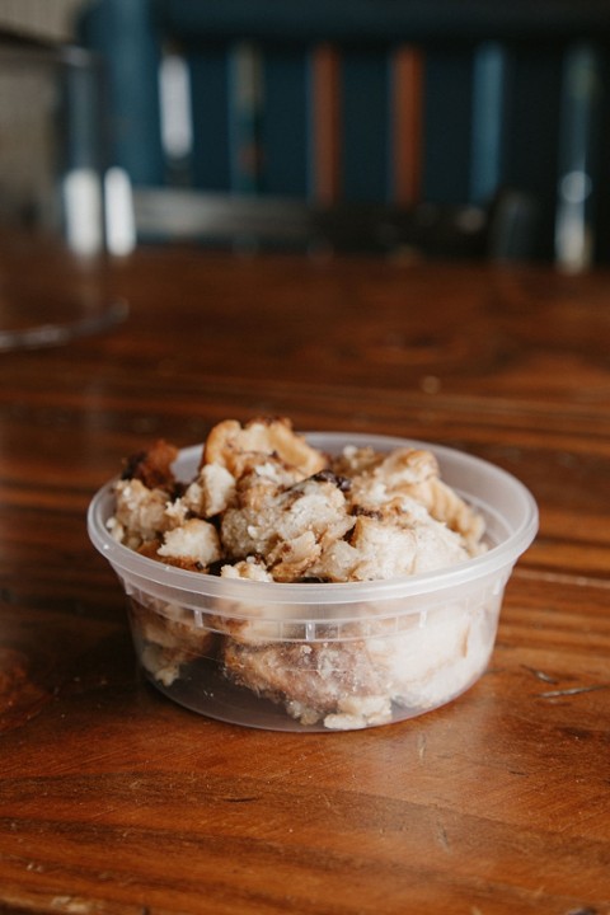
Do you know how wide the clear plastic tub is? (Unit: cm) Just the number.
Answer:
9.8
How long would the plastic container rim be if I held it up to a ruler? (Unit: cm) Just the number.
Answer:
11.2
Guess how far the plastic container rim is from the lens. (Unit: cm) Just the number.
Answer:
41.4
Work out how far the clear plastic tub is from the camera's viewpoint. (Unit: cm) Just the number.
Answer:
41.9
